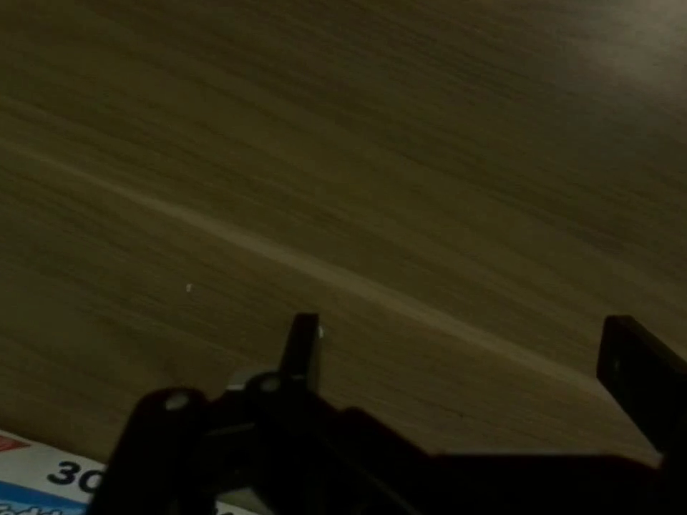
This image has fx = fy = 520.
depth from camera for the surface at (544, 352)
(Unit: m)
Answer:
0.326 meters
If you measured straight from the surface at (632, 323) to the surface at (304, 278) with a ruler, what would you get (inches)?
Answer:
8.1 inches
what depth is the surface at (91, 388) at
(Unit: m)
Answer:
0.342 meters
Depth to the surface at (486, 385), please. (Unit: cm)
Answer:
33.7 centimeters
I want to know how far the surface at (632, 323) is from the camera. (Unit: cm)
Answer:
14.6 centimeters
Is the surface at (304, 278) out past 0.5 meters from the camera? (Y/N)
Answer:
N
